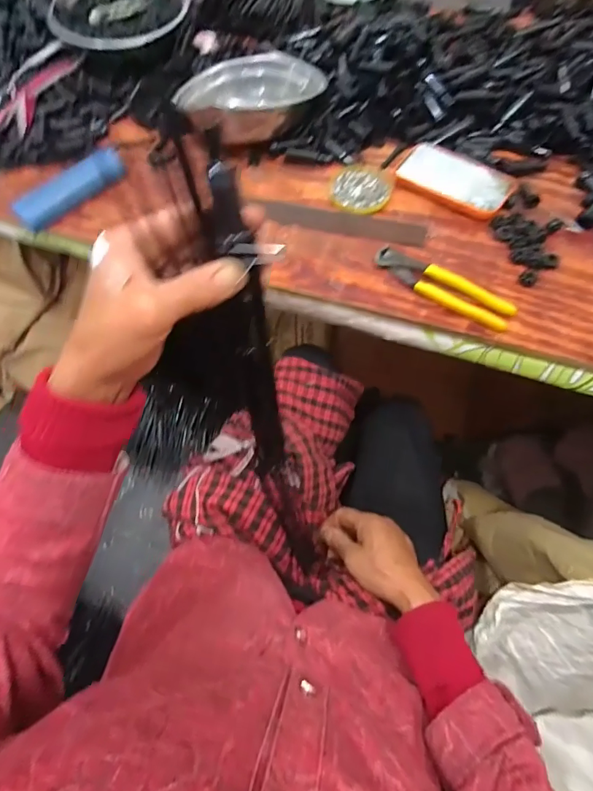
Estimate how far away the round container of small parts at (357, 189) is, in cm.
59.4
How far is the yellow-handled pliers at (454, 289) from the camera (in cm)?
50.8
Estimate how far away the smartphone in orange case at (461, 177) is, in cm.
57.8
